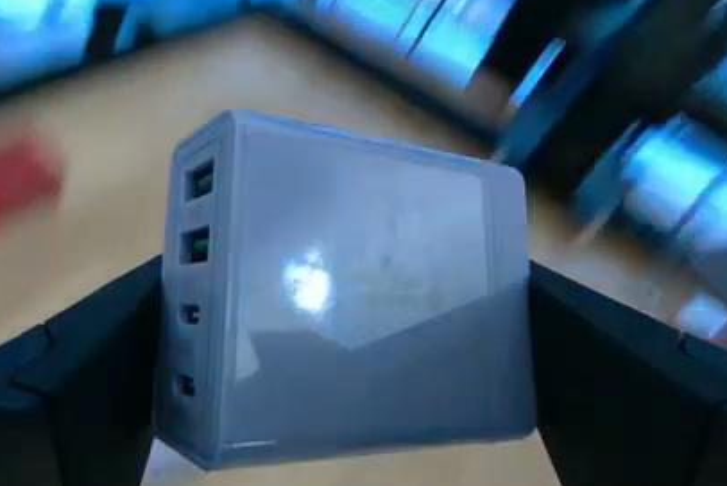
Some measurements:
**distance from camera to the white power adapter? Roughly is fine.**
About 8 centimeters

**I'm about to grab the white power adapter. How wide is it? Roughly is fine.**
About 6 centimeters

